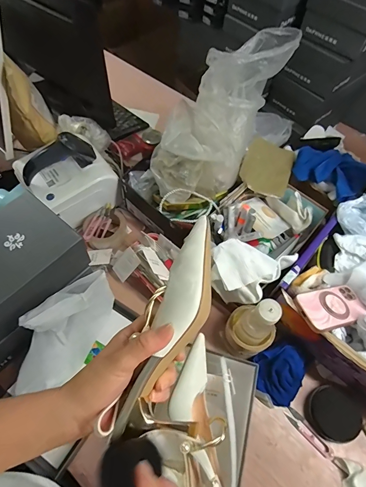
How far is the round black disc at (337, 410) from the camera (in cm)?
57.3
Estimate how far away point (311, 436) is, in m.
0.573
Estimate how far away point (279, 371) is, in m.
0.569
